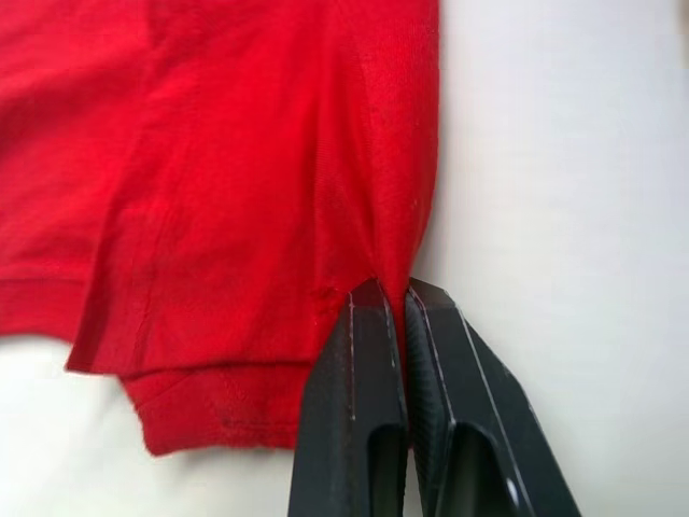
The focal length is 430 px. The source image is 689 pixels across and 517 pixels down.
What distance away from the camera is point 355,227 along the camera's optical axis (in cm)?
9.7

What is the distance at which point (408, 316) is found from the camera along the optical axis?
0.08 meters

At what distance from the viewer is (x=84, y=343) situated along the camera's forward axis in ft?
0.38

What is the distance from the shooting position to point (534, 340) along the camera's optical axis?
0.09m

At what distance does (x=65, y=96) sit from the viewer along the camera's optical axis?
14.7 centimetres

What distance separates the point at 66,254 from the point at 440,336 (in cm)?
11.7

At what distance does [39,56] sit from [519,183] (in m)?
0.17

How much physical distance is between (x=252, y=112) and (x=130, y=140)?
0.04 m

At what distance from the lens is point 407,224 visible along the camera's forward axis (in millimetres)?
89

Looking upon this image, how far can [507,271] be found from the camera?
0.325 ft

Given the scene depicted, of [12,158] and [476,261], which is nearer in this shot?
[476,261]

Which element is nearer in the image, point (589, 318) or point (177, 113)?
point (589, 318)

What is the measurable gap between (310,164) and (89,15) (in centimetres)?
11.3

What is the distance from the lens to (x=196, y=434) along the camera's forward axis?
95mm

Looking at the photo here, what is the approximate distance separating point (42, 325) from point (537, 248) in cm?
13.7

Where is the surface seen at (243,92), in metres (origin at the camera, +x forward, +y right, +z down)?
(0.131, -0.031, -0.051)

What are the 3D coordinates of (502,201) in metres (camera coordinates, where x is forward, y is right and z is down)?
(0.103, 0.039, -0.014)

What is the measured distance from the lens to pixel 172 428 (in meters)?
0.10

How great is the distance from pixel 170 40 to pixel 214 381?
0.370ft

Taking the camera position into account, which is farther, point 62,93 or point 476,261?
point 62,93

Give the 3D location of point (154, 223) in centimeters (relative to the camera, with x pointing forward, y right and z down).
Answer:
(12.2, -5.5, -1.0)
